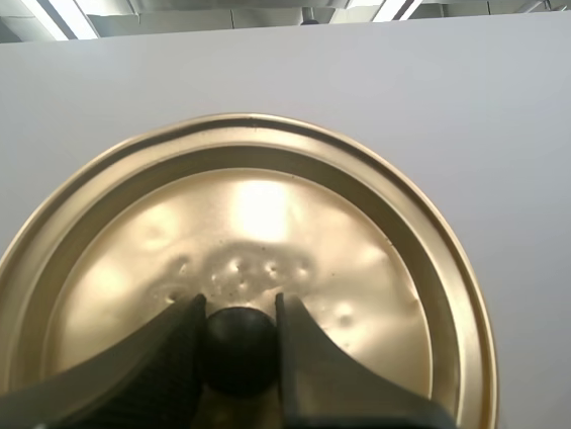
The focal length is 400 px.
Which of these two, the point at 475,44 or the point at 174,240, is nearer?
the point at 174,240

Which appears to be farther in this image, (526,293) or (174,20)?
(174,20)

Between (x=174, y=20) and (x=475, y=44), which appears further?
(x=174, y=20)

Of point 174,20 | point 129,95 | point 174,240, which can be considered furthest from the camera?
point 174,20

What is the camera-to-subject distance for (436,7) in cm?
131.3

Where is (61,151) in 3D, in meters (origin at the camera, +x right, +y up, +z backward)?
(-0.212, 0.060, -0.367)

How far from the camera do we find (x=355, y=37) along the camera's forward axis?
0.405 meters

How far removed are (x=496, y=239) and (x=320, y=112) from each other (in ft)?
0.758

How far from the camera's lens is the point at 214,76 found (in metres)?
0.385

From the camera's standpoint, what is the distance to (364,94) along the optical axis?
15.87 inches

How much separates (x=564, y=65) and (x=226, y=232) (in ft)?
1.539

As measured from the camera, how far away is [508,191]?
421 millimetres

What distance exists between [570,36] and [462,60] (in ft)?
0.438

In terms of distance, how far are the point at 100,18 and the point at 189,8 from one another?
26.7 centimetres

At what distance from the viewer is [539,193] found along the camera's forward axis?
16.77 inches

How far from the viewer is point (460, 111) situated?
0.416 meters

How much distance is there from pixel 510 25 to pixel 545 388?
1.309ft

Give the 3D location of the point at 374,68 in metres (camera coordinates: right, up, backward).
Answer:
(0.092, 0.151, -0.406)

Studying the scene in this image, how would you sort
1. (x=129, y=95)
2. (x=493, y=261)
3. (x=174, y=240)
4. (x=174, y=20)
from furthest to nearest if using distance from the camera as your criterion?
(x=174, y=20) > (x=493, y=261) > (x=129, y=95) > (x=174, y=240)

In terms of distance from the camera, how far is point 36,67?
1.206ft

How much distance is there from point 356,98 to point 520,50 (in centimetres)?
19.7

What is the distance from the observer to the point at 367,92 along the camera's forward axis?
40.4cm

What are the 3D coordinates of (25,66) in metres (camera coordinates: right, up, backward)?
(-0.246, 0.140, -0.366)
